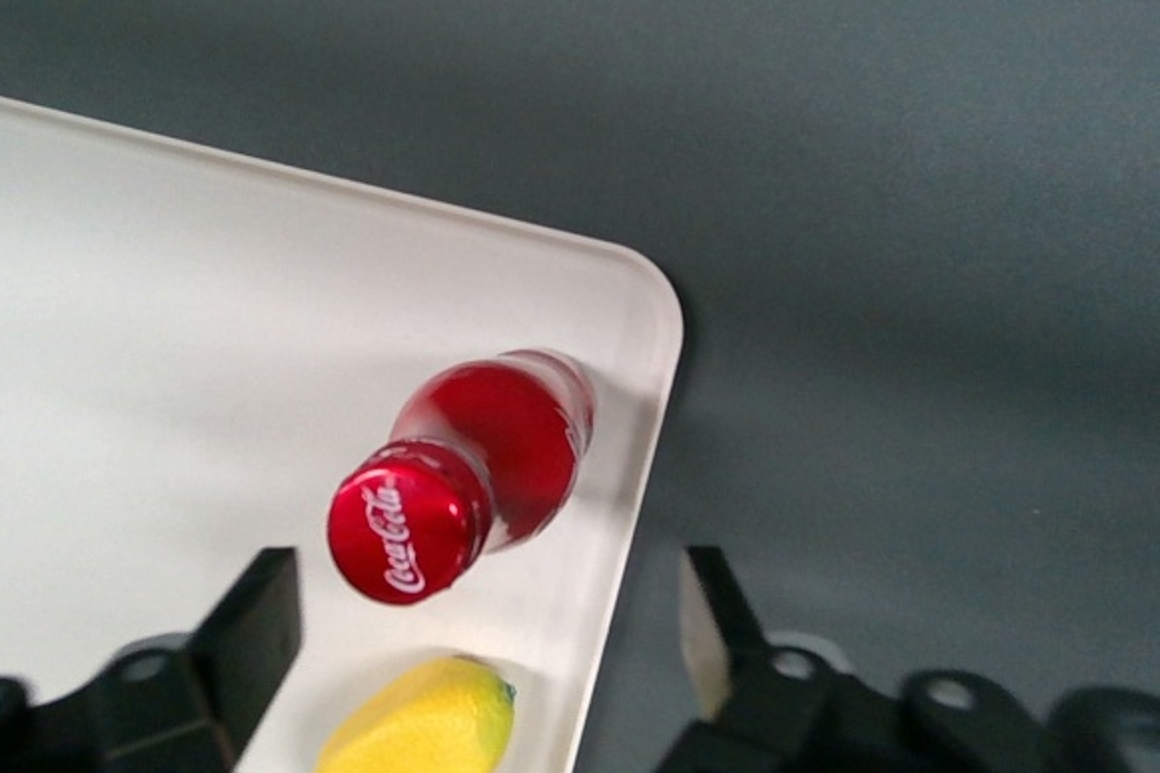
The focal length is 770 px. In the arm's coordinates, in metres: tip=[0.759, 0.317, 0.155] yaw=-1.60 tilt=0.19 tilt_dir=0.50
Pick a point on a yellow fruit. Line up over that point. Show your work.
Yellow fruit: at (434, 726)
Where the gripper would land: (499, 539)
Error right in the picture ≈ -0.040 m
Error up in the picture ≈ -0.093 m
Picture right, in the arm's axes = (cos(yaw), sin(yaw)) = (cos(-1.60), sin(-1.60)) = (-0.029, -1.000)
Picture up, in the arm's axes = (-sin(yaw), cos(yaw)) = (1.000, -0.029)
Move = error right × picture right + error up × picture up = -0.040 × (-0.029, -1.000) + (-0.093) × (1.000, -0.029) = (-0.092, 0.043) m
Target = tip + move = (0.759, 0.317) + (-0.092, 0.043) = (0.667, 0.360) m
Length of the move = √((-0.092)² + 0.043²) = 0.102 m
Lined up already (within 0.02 m)? 0.102 ≥ 0.02, so no
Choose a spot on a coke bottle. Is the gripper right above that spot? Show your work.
Coke bottle: at (474, 470)
Where the gripper would land: (499, 539)
Error right in the picture ≈ -0.001 m
Error up in the picture ≈ 0.022 m
Picture right, in the arm's axes = (cos(yaw), sin(yaw)) = (cos(-1.60), sin(-1.60)) = (-0.029, -1.000)
Picture up, in the arm's axes = (-sin(yaw), cos(yaw)) = (1.000, -0.029)
Move = error right × picture right + error up × picture up = -0.001 × (-0.029, -1.000) + 0.022 × (1.000, -0.029) = (0.022, 0.000) m
Target = tip + move = (0.759, 0.317) + (0.022, 0.000) = (0.781, 0.317) m
Length of the move = √(0.022² + 0.000²) = 0.022 m
Lined up (within 0.02 m)? 0.022 ≥ 0.02, so no
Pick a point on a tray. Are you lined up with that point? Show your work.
Tray: at (150, 336)
Where the gripper would land: (499, 539)
Error right in the picture ≈ -0.176 m
Error up in the picture ≈ 0.050 m
Picture right, in the arm's axes = (cos(yaw), sin(yaw)) = (cos(-1.60), sin(-1.60)) = (-0.029, -1.000)
Picture up, in the arm's axes = (-sin(yaw), cos(yaw)) = (1.000, -0.029)
Move = error right × picture right + error up × picture up = -0.176 × (-0.029, -1.000) + 0.050 × (1.000, -0.029) = (0.055, 0.175) m
Target = tip + move = (0.759, 0.317) + (0.055, 0.175) = (0.814, 0.492) m
Length of the move = √(0.055² + 0.175²) = 0.183 m
Lined up (within 0.02 m)? 0.183 ≥ 0.02, so no
